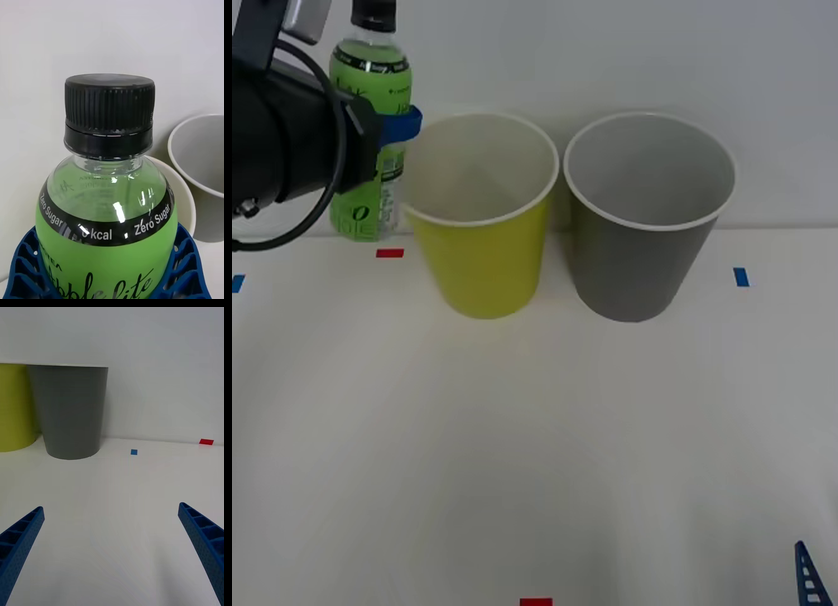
Query: How far off is pixel <25, 19> from pixel <134, 74>?
A. 8.0 cm B. 70.1 cm C. 16.4 cm D. 34.0 cm
Result: C
Query: Tell me how far into the scene pixel <187, 1> sits, measured from the camera.
A. 28.9 cm B. 58.0 cm
Result: A
Query: Pixel <134, 74> or pixel <25, 19>, farther from camera?
A. pixel <134, 74> B. pixel <25, 19>
Result: A
Query: What's the range from the camera to pixel <30, 61>?
A. 11.3 cm B. 23.2 cm
Result: B
